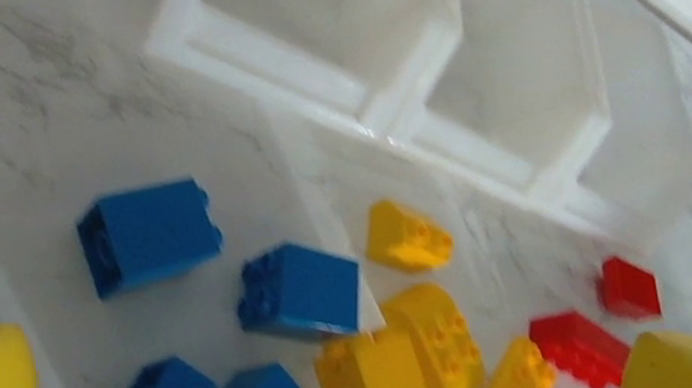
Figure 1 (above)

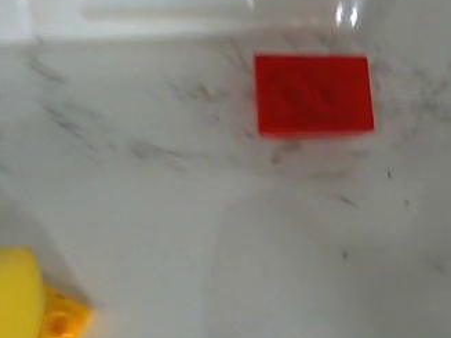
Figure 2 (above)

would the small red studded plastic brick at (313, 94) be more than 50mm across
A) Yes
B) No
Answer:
B
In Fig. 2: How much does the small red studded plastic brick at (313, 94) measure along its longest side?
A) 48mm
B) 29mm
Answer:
A
